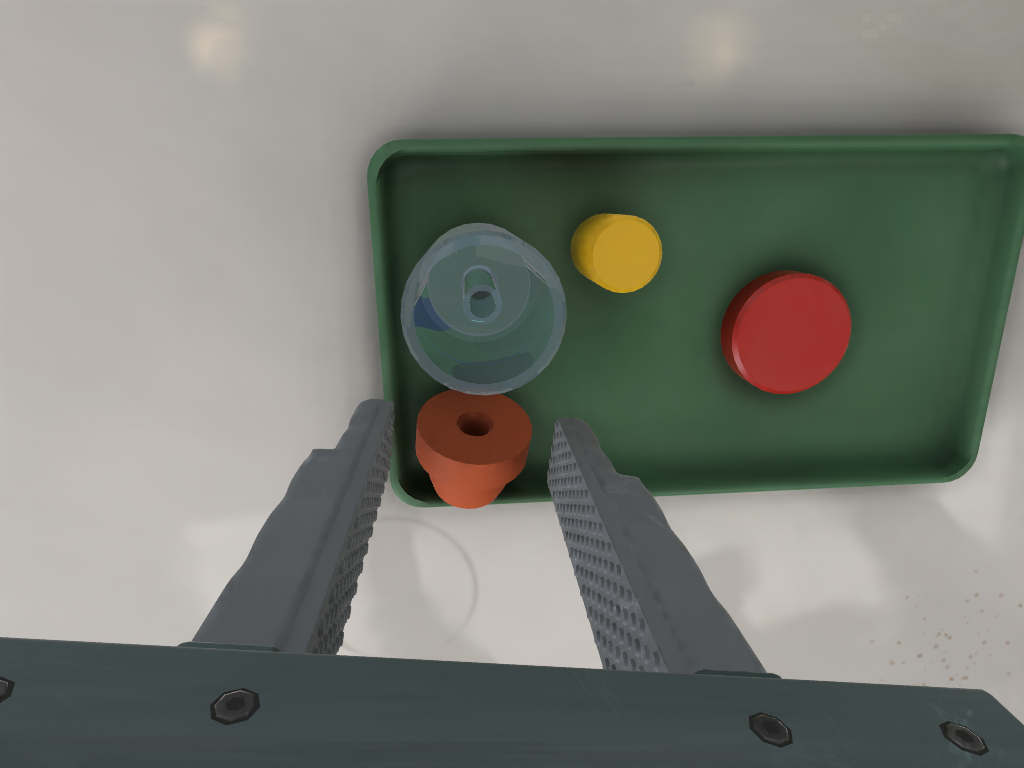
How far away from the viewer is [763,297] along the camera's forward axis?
22.1cm

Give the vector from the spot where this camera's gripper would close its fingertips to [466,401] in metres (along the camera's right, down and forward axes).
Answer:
(-0.003, -0.013, 0.017)

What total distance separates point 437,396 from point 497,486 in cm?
4.0

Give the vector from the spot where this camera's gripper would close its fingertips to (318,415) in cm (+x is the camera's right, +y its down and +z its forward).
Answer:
(-6.1, -0.7, 3.2)

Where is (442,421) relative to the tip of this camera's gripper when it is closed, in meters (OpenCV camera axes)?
(-0.011, -0.007, 0.007)

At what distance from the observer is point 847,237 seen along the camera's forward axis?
229 millimetres

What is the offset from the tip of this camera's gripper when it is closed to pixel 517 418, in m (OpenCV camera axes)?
(0.015, -0.007, 0.014)

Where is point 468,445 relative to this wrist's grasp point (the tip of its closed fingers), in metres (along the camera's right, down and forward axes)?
(-0.001, 0.001, -0.001)

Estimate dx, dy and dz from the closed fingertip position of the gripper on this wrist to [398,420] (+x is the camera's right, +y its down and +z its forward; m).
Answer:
(-0.029, -0.006, 0.022)

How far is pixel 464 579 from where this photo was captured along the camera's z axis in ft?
0.86

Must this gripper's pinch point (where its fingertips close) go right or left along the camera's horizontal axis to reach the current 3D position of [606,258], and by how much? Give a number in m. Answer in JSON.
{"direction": "right", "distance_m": 0.042}

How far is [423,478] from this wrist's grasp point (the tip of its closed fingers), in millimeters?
45

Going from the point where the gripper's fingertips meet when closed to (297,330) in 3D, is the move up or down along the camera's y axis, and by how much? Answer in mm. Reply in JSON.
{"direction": "up", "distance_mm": 39}

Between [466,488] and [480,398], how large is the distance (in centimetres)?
3.6

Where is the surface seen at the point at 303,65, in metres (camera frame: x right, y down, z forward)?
(-0.069, -0.105, 0.205)

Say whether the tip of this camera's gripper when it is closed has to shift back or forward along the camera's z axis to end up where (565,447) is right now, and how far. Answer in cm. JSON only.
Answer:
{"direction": "back", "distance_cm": 2.1}

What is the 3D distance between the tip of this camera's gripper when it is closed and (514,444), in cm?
1.4

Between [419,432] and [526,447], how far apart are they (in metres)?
0.04

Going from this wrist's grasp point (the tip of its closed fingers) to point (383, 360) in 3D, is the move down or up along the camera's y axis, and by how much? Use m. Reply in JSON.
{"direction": "up", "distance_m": 0.028}

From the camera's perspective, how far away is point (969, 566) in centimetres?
28.0
